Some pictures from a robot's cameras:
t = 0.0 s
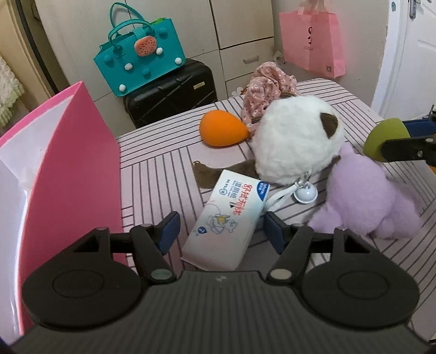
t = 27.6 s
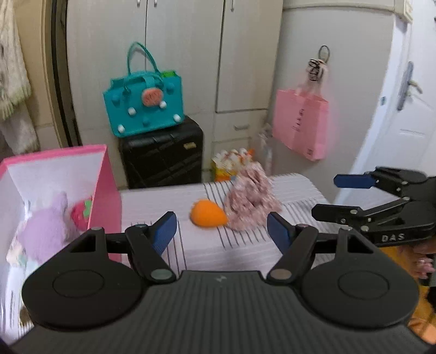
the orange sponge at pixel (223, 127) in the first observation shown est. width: 0.05 m
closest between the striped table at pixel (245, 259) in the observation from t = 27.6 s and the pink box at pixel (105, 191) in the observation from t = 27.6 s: the pink box
